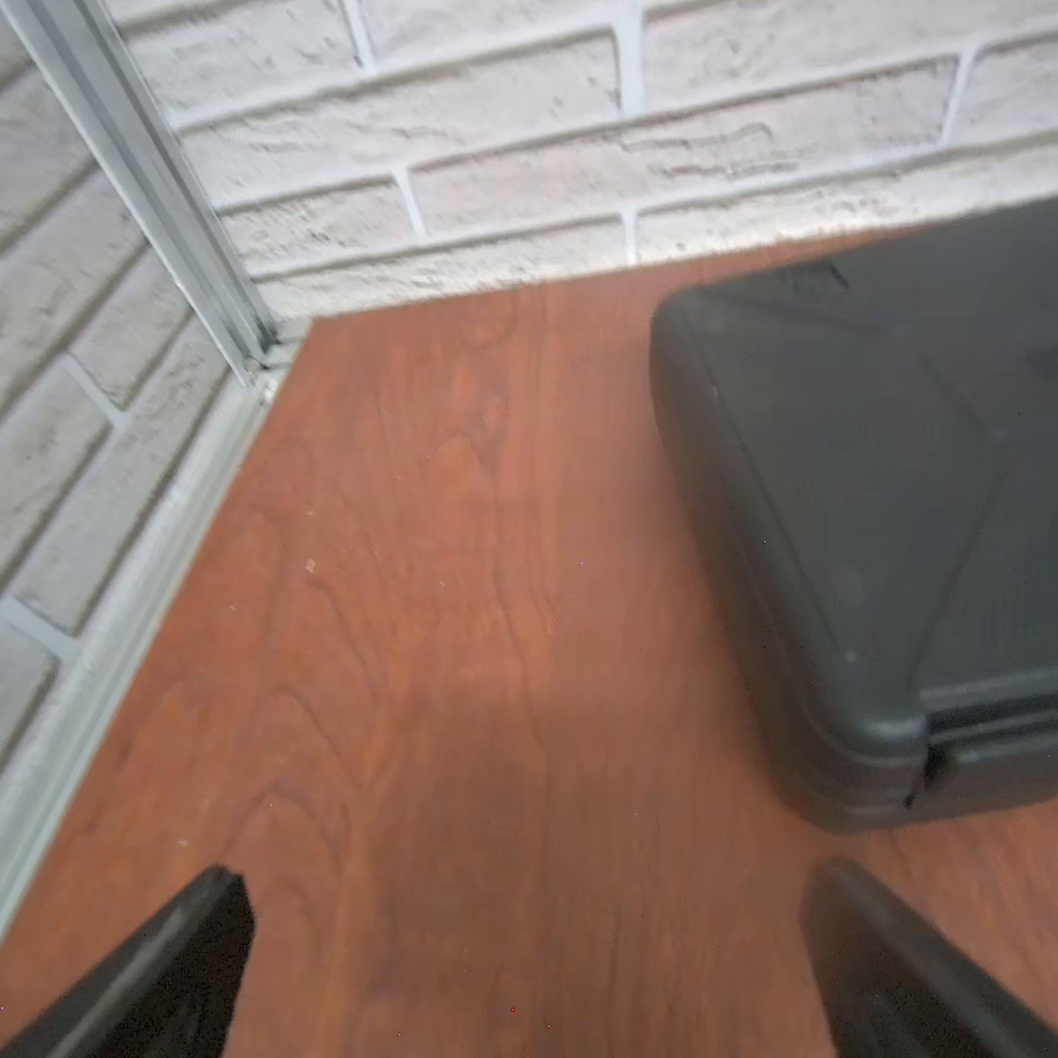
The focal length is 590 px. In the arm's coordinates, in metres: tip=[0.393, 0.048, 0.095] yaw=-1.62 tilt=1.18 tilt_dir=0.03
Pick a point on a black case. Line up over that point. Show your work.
Black case: pixel (1031, 431)
Going straight down, the gripper lands at: (593, 962)
Offset right in the image: about 0.133 m
Offset up in the image: about 0.101 m
Image right, in the arm's axes = (cos(yaw), sin(yaw)) = (cos(-1.62), sin(-1.62)) = (-0.049, -0.999)
Image up, in the arm's axes = (-sin(yaw), cos(yaw)) = (0.999, -0.049)
Move = offset right * image right + offset up * image up = 0.133 * (-0.049, -0.999) + 0.101 * (0.999, -0.049) = (0.094, -0.138) m
Goal = tip + move = (0.393, 0.048) + (0.094, -0.138) = (0.487, -0.090) m
Length of the move = sqrt(0.094^2 + (-0.138)^2) = 0.167 m
Already lined up (within 0.02 m)? 0.167 >= 0.02, so no
